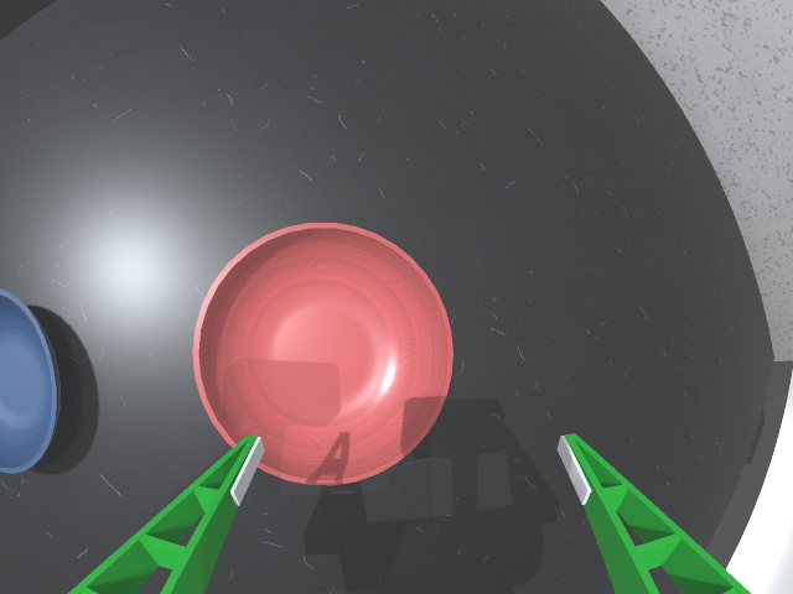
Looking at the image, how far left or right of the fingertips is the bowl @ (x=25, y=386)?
22.7 centimetres to the left
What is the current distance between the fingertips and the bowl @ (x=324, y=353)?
11.9 centimetres
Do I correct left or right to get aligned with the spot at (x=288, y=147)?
Left
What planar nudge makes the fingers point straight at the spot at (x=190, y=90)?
14.8 centimetres to the left, 13.8 centimetres up
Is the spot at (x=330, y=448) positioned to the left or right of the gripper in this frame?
Left
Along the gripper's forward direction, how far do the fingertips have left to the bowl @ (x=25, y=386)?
2.9 centimetres
